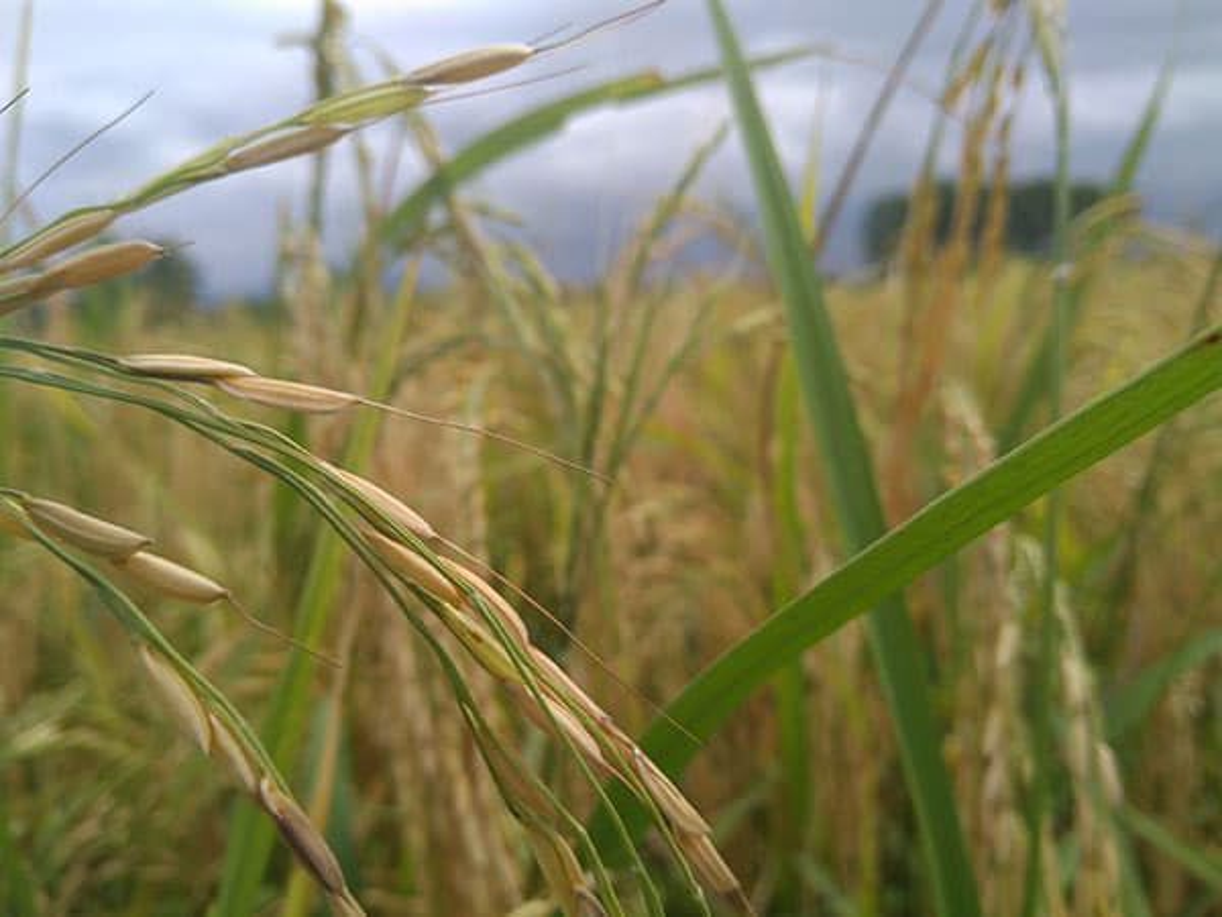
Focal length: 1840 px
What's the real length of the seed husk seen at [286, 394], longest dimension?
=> 10 mm
